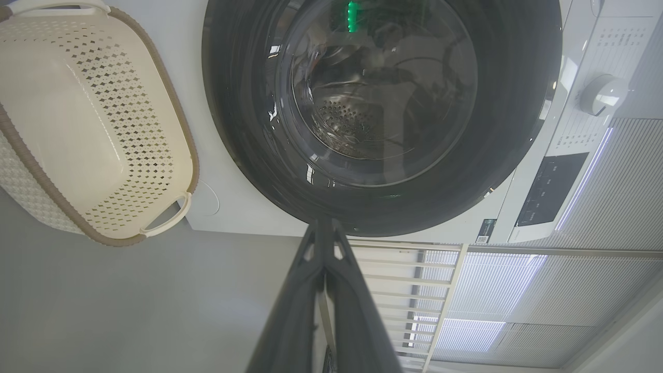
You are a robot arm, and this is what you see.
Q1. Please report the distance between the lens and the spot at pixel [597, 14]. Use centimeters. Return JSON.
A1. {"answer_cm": 26.2}

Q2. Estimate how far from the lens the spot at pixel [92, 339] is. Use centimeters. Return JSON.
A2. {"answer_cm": 37.8}

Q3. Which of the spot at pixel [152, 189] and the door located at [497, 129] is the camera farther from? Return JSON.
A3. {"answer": "spot at pixel [152, 189]"}

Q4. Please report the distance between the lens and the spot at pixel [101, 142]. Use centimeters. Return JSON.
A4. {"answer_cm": 40.2}

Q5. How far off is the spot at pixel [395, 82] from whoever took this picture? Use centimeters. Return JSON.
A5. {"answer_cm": 36.7}

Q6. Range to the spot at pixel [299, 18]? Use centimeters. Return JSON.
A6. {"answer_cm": 32.3}

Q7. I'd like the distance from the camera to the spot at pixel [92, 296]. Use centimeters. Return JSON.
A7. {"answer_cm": 38.2}

